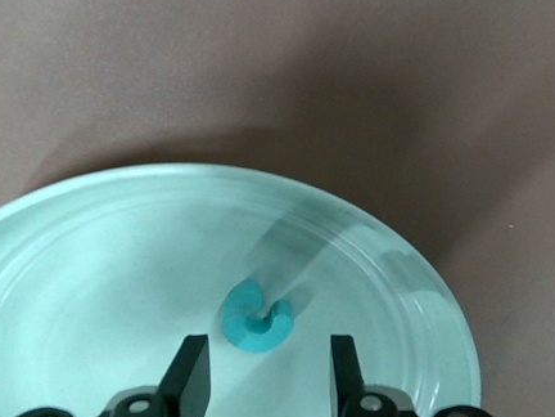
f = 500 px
Question: Distance of pixel column 275, row 229 relative to pixel column 41, row 402 in centimeters? Reply in plain English.
Answer: From pixel column 41, row 402 to pixel column 275, row 229 it is 11.0 cm.

Question: Is pixel column 190, row 5 nearer to the camera than pixel column 337, row 283, or the other way round? Reply in plain English.
Answer: Measured from the camera, the closer of pixel column 337, row 283 and pixel column 190, row 5 is pixel column 190, row 5.

Question: Seen from the camera, which is farther off, pixel column 314, row 215 or pixel column 41, row 402? Reply in plain English.
Answer: Between pixel column 41, row 402 and pixel column 314, row 215, the one that lies farther from the camera is pixel column 41, row 402.

Question: How far from the camera would you say pixel column 152, row 251 is in centimeters? Reply in plain English.
Answer: From where the picture was taken, pixel column 152, row 251 is about 16.7 cm away.

